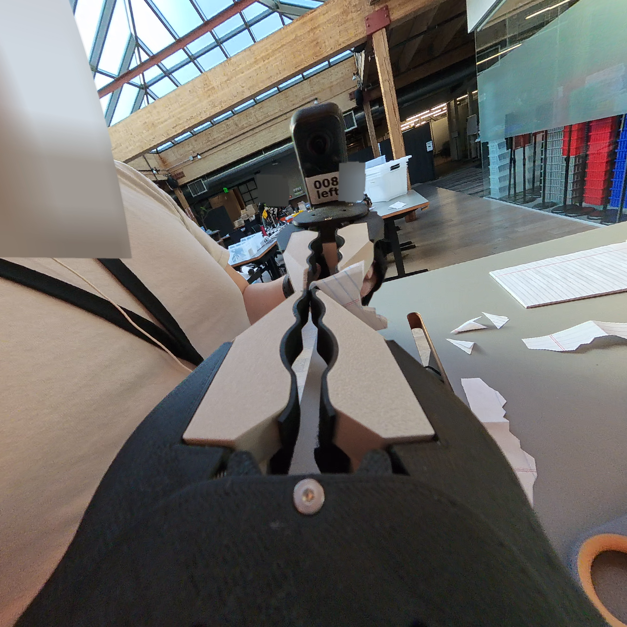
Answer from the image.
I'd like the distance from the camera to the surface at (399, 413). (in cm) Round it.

7cm

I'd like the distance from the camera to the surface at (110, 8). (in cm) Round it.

448cm

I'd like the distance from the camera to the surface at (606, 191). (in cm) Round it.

269cm

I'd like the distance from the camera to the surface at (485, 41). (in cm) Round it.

360cm

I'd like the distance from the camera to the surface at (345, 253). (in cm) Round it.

18cm

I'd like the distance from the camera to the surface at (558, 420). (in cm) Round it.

22cm

